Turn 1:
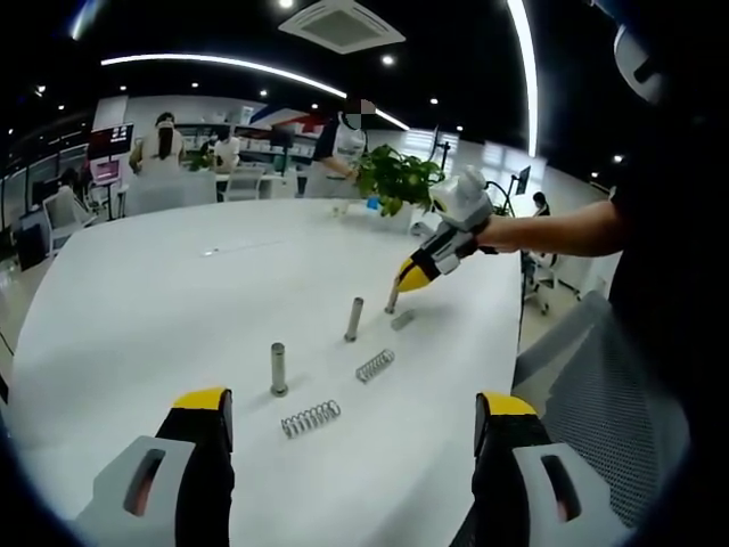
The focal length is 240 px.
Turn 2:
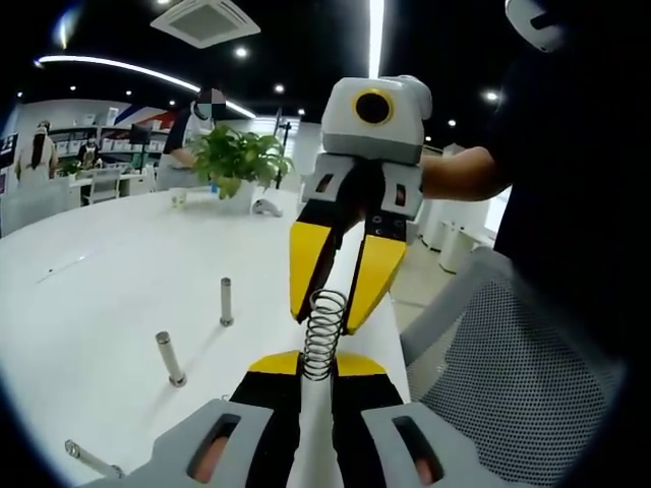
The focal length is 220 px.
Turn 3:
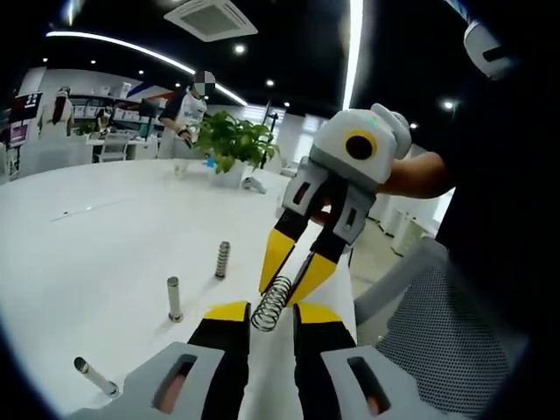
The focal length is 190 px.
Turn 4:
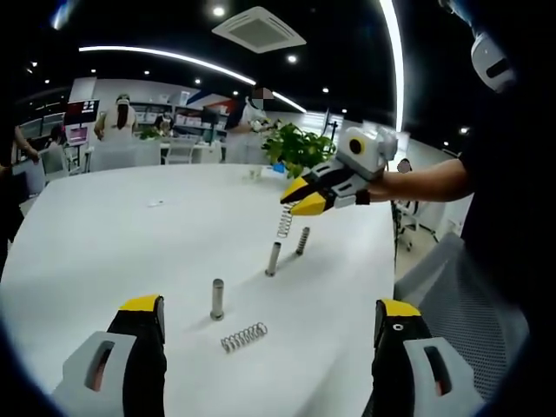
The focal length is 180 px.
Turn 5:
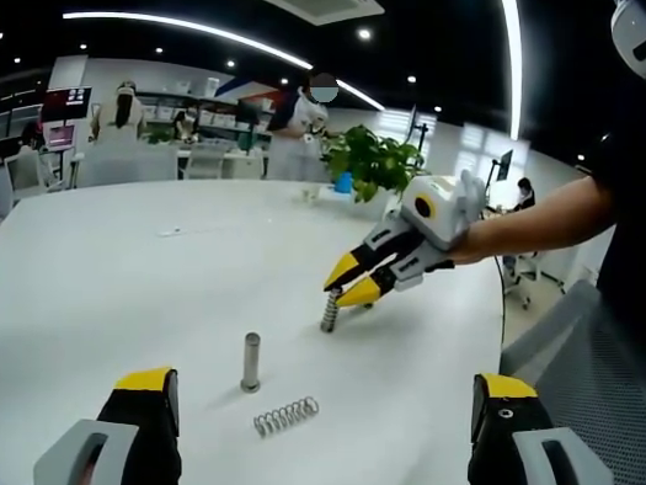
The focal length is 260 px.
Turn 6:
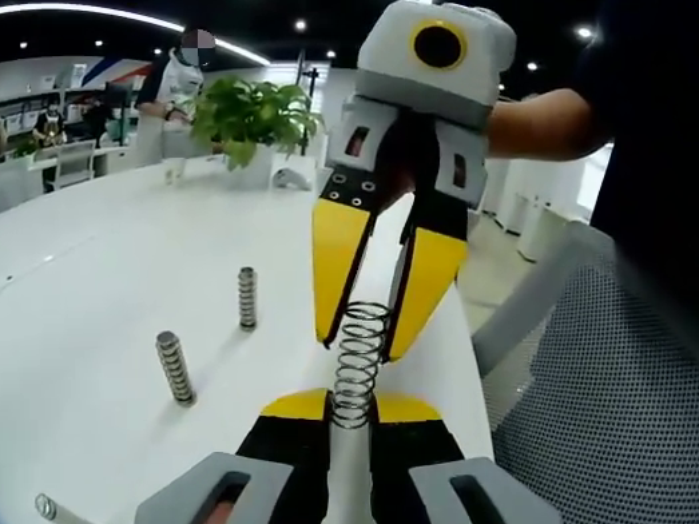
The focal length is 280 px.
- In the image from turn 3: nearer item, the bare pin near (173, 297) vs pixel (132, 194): the bare pin near (173, 297)
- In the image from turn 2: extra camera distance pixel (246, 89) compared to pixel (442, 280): 62.3 centimeters
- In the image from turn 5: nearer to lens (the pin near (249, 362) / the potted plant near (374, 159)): the pin
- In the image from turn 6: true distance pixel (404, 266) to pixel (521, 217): 450.5 centimeters
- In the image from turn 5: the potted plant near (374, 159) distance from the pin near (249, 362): 79.3 centimeters
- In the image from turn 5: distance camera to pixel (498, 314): 39.9 centimeters
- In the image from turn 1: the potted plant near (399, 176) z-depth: 79.9 centimeters
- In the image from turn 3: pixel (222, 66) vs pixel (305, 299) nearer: pixel (305, 299)
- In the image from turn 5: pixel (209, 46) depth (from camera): 364.2 centimeters
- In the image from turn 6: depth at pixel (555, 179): 302.7 centimeters
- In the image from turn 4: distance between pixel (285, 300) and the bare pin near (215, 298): 10.5 centimeters
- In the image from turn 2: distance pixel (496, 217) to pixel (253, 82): 535.1 centimeters
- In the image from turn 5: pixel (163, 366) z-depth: 18.0 centimeters
